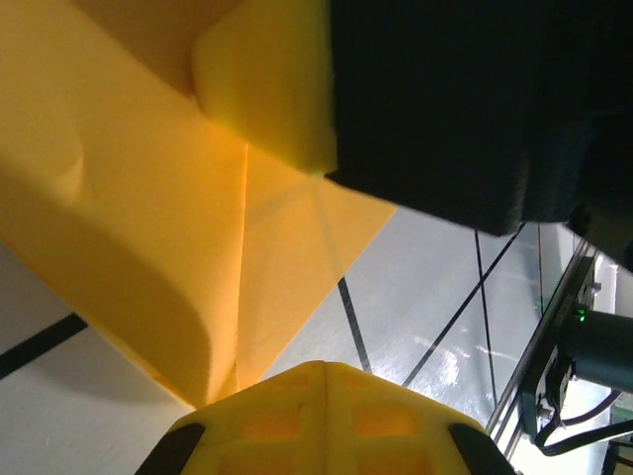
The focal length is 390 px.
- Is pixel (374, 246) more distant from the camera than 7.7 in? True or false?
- False.
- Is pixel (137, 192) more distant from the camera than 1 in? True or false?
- True.
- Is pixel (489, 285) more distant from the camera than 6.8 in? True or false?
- True.
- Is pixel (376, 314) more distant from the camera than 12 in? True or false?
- False.
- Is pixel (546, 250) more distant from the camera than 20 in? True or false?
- False.
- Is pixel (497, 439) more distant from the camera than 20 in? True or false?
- False.
